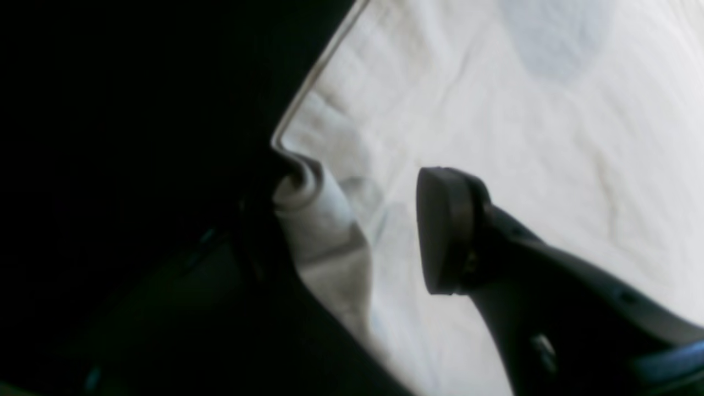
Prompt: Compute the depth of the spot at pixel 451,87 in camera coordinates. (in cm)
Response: That's 16.1 cm.

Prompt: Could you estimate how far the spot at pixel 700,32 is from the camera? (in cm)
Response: Maybe 26.7 cm.

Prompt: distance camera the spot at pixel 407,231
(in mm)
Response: Close to 145 mm.

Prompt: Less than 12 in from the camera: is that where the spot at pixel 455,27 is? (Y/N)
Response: Y.

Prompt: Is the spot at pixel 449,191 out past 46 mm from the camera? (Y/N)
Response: Y.

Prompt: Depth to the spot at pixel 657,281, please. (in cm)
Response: Its depth is about 21.1 cm.

